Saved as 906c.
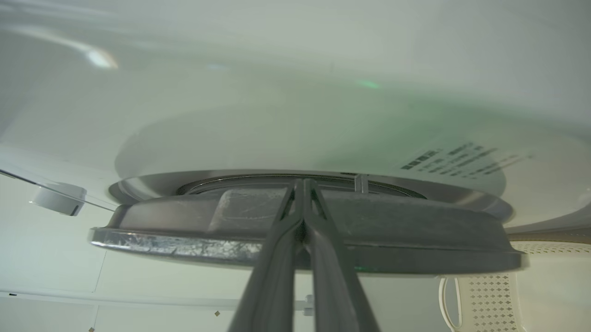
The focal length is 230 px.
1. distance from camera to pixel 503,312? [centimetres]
39.9
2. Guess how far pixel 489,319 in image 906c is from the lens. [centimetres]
39.7
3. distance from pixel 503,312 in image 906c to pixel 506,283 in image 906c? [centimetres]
5.4
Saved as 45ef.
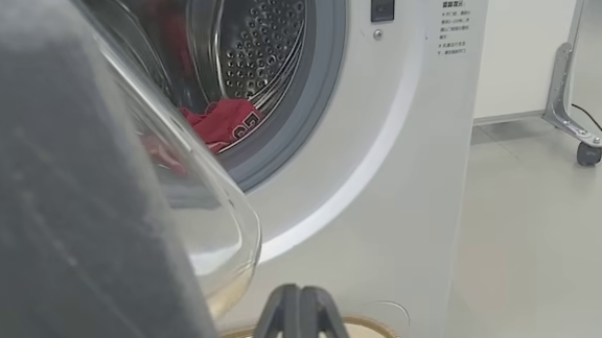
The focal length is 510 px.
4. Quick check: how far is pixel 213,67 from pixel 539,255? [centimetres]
60.8
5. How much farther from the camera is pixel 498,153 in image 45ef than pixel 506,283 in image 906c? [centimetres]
78.4
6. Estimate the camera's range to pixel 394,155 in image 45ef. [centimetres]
48.8
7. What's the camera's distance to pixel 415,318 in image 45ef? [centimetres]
60.9
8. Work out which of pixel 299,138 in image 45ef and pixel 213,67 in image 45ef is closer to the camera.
pixel 299,138 in image 45ef
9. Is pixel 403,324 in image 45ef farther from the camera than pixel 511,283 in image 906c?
Yes.
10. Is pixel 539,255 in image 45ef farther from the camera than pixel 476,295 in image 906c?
Yes.
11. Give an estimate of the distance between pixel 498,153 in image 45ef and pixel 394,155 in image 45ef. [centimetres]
78.8
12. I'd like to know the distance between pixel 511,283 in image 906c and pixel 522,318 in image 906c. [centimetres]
6.5
